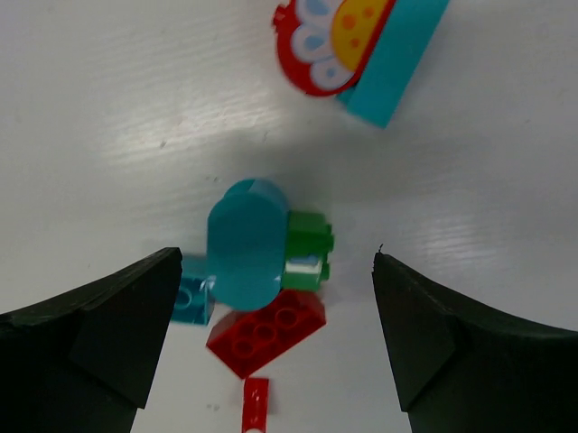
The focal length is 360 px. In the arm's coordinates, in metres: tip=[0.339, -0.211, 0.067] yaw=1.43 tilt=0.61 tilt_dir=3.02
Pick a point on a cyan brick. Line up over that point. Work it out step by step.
Cyan brick: at (393, 64)
Spot straight below the gripper: (277, 242)
Gap right in the image ≈ 0.048 m
Gap up in the image ≈ 0.080 m
Image right, in the arm's axes = (cos(yaw), sin(yaw)) = (cos(1.43), sin(1.43)) = (0.140, 0.990)
Image up, in the arm's axes = (-sin(yaw), cos(yaw)) = (-0.990, 0.140)
Move = gap right × image right + gap up × image up = 0.048 × (0.140, 0.990) + 0.080 × (-0.990, 0.140) = (-0.072, 0.059) m
Target = tip + move = (0.339, -0.211) + (-0.072, 0.059) = (0.267, -0.152) m
Length of the move = √((-0.072)² + 0.059²) = 0.093 m
Lined up before the move (within 0.02 m)? 0.093 ≥ 0.02, so no
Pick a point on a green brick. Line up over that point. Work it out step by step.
Green brick: at (310, 252)
Spot straight below the gripper: (277, 242)
Gap right in the image ≈ 0.016 m
Gap up in the image ≈ -0.005 m
Image right, in the arm's axes = (cos(yaw), sin(yaw)) = (cos(1.43), sin(1.43)) = (0.140, 0.990)
Image up, in the arm's axes = (-sin(yaw), cos(yaw)) = (-0.990, 0.140)
Move = gap right × image right + gap up × image up = 0.016 × (0.140, 0.990) + (-0.005) × (-0.990, 0.140) = (0.007, 0.015) m
Target = tip + move = (0.339, -0.211) + (0.007, 0.015) = (0.346, -0.196) m
Length of the move = √(0.007² + 0.015²) = 0.017 m
Lined up before the move (within 0.02 m)? 0.017 < 0.02, so yes
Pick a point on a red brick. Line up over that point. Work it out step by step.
Red brick: at (268, 332)
Spot straight below the gripper: (277, 242)
Gap right in the image ≈ -0.005 m
Gap up in the image ≈ -0.058 m
Image right, in the arm's axes = (cos(yaw), sin(yaw)) = (cos(1.43), sin(1.43)) = (0.140, 0.990)
Image up, in the arm's axes = (-sin(yaw), cos(yaw)) = (-0.990, 0.140)
Move = gap right × image right + gap up × image up = -0.005 × (0.140, 0.990) + (-0.058) × (-0.990, 0.140) = (0.057, -0.013) m
Target = tip + move = (0.339, -0.211) + (0.057, -0.013) = (0.396, -0.224) m
Length of the move = √(0.057² + (-0.013)²) = 0.058 m
Lined up before the move (within 0.02 m)? 0.058 ≥ 0.02, so no
